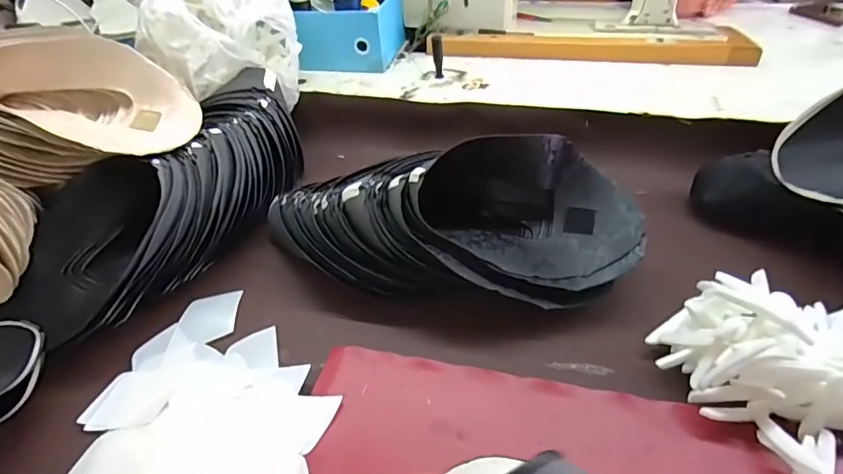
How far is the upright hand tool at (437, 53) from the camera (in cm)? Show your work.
Edges: (436, 34), (440, 78)
Real size across the line of sight ≈ 7.3 cm
Apparent size = √((440 − 436)² + (78 − 34)²) = 44 px
Focal length ≈ 480 px
Distance = focal length × real size ÷ apparent size = 480 × 7.3 ÷ 44 = 79.6 cm
